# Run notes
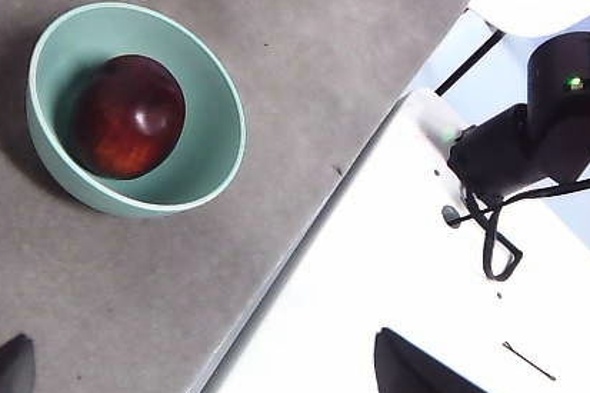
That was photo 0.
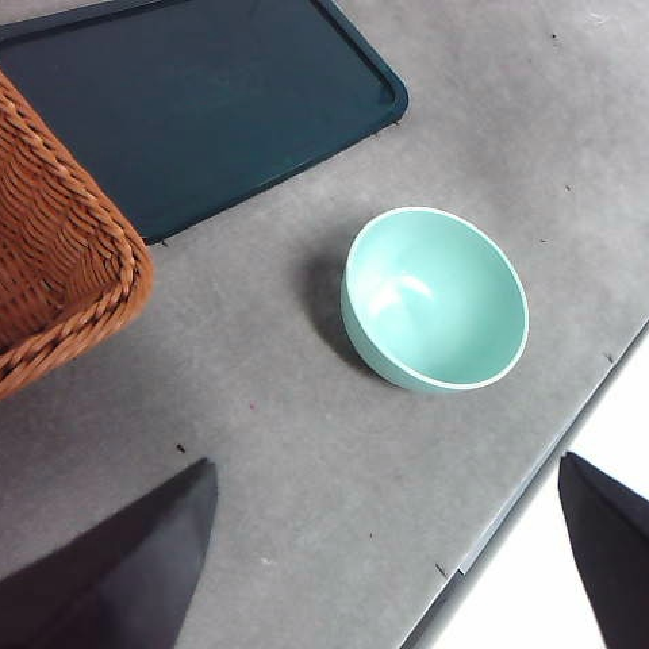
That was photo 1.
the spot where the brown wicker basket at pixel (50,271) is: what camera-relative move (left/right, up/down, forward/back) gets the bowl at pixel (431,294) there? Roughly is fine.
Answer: 20 centimetres left, 1 centimetre up, 11 centimetres back.
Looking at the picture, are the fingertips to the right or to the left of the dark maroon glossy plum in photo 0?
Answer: Right.
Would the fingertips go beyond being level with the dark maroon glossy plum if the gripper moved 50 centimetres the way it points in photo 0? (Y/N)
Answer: Y.
